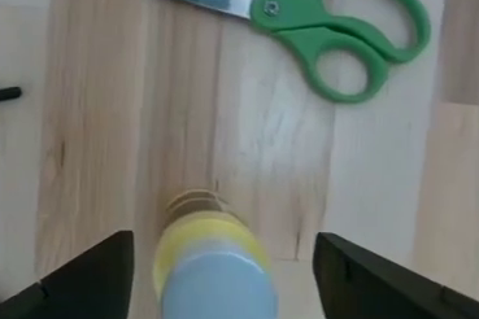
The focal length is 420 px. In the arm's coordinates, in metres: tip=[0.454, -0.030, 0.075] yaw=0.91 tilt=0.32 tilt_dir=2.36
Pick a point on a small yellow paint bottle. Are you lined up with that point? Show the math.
Small yellow paint bottle: pixel (216, 282)
Spot straight below the gripper: (226, 247)
Offset right in the image ≈ -0.005 m
Offset up in the image ≈ -0.004 m
Image right, in the arm's axes = (cos(yaw), sin(yaw)) = (cos(0.91), sin(0.91)) = (0.614, 0.790)
Image up, in the arm's axes = (-sin(yaw), cos(yaw)) = (-0.790, 0.614)
Move = offset right × image right + offset up × image up = -0.005 × (0.614, 0.790) + (-0.004) × (-0.790, 0.614) = (0.000, -0.006) m
New position = tip + move = (0.454, -0.030) + (0.000, -0.006) = (0.454, -0.036) m
Length of the move = √(0.000² + (-0.006)²) = 0.006 m
Lined up (within 0.02 m)? 0.006 < 0.02, so yes
